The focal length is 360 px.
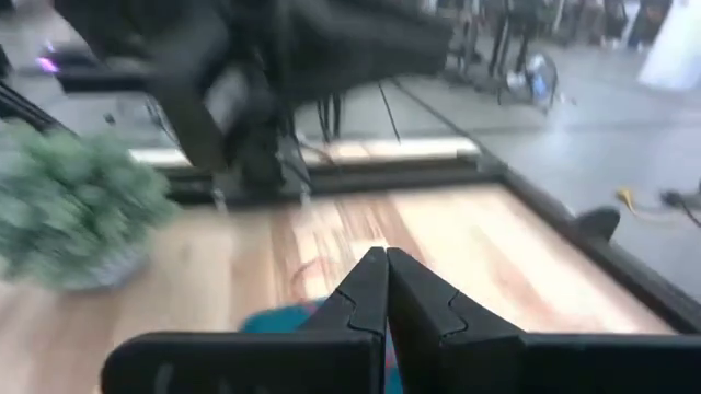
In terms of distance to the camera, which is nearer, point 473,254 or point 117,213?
point 117,213

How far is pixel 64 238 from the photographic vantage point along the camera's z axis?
25.9 centimetres

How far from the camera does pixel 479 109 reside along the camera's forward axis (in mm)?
3743

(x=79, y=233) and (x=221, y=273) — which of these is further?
(x=221, y=273)

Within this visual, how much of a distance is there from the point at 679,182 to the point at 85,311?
344.2 centimetres

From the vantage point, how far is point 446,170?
0.562 meters

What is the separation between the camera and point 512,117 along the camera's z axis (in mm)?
3599

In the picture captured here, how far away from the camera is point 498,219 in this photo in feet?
1.563

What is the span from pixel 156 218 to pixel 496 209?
16.44 inches

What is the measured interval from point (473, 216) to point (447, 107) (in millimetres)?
3476

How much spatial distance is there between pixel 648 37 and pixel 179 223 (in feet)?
17.942

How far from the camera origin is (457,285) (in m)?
0.367

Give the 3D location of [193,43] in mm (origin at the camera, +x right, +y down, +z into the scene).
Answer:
(-55, -54, 123)

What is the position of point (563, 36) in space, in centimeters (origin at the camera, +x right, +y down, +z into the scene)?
(257.5, -199.7, 432.0)

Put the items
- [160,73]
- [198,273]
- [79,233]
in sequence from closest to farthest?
[160,73]
[79,233]
[198,273]

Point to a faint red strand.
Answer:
(314, 266)

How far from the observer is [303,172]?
19.27 inches

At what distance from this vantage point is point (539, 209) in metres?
0.488
